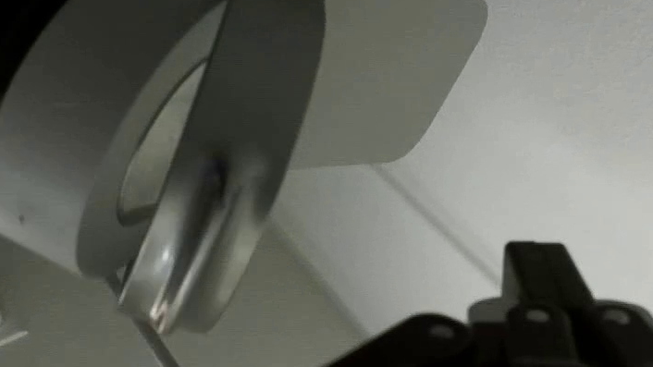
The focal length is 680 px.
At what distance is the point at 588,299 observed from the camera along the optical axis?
0.131 meters

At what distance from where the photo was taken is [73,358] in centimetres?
103.1

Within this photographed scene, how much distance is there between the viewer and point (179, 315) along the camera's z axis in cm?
17.6

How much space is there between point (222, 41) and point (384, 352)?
9.4 centimetres

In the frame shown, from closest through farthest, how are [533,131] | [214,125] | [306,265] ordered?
[214,125]
[533,131]
[306,265]

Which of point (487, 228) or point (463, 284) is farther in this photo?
point (463, 284)

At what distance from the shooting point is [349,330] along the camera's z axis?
0.959m

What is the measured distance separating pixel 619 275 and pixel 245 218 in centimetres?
50.8

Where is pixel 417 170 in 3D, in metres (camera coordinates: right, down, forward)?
(0.103, -0.015, 0.756)

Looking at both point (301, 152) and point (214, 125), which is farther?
point (301, 152)

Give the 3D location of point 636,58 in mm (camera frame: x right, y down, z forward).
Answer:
(242, -98, 508)

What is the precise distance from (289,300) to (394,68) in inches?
27.03

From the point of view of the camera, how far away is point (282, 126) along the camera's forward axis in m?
0.171

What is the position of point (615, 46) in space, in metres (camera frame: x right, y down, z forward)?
(0.229, -0.109, 0.519)

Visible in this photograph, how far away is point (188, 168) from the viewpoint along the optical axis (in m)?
0.165

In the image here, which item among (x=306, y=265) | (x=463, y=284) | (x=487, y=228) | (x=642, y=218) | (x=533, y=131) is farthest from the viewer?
(x=306, y=265)

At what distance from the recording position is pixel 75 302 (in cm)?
107.4

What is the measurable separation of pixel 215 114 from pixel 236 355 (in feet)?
2.705

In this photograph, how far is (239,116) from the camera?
0.168 metres

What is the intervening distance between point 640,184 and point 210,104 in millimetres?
471

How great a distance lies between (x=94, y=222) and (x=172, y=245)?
0.093 ft

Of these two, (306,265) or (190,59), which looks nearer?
(190,59)

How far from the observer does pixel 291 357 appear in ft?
3.079
